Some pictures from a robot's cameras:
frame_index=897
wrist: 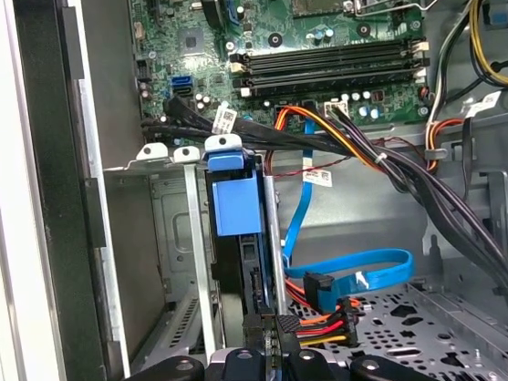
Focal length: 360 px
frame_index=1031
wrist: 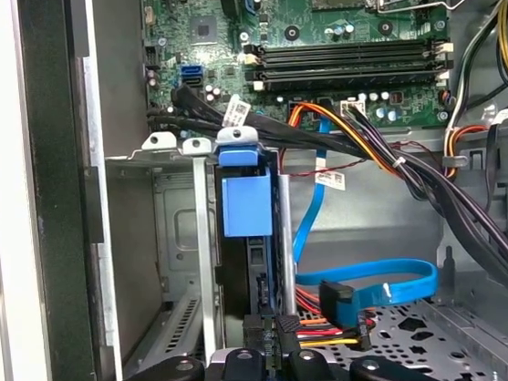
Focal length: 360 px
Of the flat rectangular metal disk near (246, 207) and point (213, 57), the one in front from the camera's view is the flat rectangular metal disk near (246, 207).
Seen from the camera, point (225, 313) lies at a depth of 0.167 m.
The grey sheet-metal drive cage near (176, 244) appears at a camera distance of 0.313 m.
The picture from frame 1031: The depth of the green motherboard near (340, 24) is 0.293 m.
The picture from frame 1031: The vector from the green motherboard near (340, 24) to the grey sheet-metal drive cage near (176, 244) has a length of 0.227 m.
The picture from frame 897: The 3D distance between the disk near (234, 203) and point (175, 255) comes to 0.175 m.
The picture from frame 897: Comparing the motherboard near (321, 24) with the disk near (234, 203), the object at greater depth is the motherboard.
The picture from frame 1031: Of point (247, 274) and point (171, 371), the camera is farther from point (247, 274).
